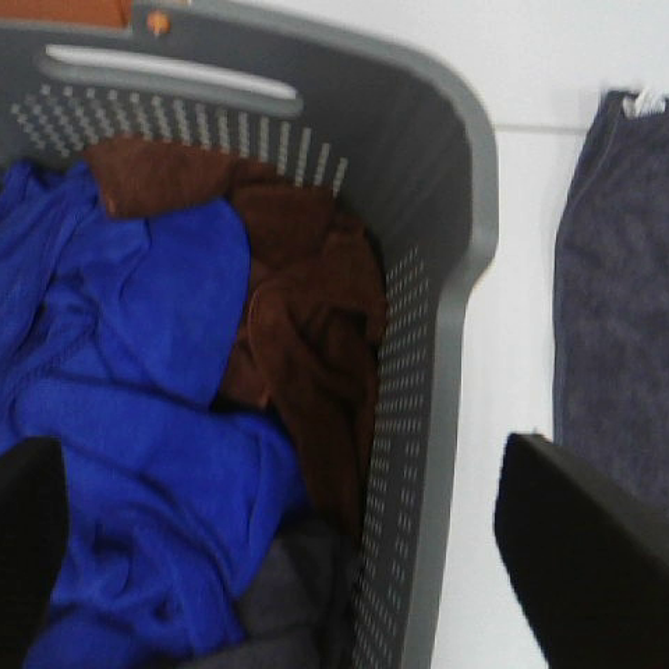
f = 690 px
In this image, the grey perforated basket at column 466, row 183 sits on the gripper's right.
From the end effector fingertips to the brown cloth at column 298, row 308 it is 0.253 m.
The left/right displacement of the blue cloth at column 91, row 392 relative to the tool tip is 0.089 m to the left.
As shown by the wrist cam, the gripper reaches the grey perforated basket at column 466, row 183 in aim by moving up.
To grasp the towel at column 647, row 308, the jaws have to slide right.
